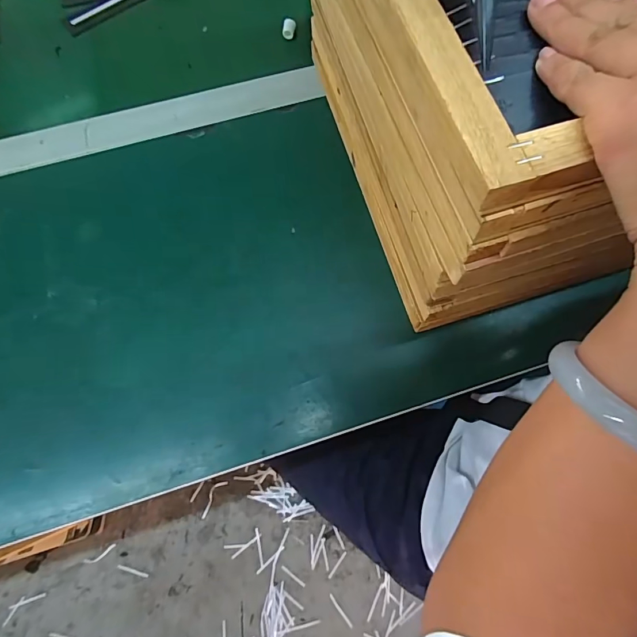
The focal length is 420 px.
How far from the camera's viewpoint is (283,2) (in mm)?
424

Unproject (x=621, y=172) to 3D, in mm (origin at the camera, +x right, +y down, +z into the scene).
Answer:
(103, -50, 130)

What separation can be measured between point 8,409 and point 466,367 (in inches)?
13.10

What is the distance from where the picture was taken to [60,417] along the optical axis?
0.319 m

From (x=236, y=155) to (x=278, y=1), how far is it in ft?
0.650

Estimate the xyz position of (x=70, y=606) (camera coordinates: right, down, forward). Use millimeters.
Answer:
(-529, 618, 987)

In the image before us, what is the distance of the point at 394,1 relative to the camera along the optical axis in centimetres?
16.8

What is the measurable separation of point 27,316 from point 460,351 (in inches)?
13.31

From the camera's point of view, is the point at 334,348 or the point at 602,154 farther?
the point at 334,348

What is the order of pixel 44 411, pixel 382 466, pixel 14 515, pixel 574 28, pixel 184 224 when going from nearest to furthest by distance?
pixel 574 28 → pixel 14 515 → pixel 44 411 → pixel 184 224 → pixel 382 466

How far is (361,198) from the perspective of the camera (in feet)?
1.157

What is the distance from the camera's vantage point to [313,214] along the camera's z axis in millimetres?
355

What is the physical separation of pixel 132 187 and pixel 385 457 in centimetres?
35.6

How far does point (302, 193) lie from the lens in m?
0.361

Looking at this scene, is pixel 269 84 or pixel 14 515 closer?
pixel 14 515

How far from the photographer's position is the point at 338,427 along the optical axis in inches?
11.81

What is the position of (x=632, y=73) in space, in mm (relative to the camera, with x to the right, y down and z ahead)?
(110, -86, 132)

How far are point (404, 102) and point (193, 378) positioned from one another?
23.6 cm

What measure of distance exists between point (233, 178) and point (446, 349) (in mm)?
234

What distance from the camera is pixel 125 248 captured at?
35.5 cm

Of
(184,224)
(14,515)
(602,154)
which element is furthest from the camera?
(184,224)

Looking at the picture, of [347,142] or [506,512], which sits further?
[347,142]

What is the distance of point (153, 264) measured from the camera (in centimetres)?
34.9
